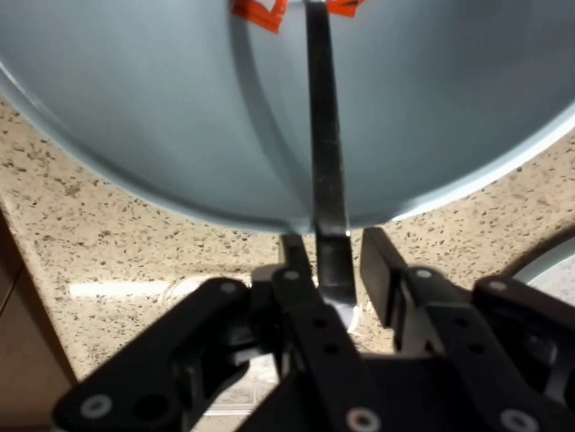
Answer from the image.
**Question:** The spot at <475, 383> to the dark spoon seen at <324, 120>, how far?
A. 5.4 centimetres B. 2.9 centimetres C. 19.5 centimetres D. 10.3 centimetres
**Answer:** D

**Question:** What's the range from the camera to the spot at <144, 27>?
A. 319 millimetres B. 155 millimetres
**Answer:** B

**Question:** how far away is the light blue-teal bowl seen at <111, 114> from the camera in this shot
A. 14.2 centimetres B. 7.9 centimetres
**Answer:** A

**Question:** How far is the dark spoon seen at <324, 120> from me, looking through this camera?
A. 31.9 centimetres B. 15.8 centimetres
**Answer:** B

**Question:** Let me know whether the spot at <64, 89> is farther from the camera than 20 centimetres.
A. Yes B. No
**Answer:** B

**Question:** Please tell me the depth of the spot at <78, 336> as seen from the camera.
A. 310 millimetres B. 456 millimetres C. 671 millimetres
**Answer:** A

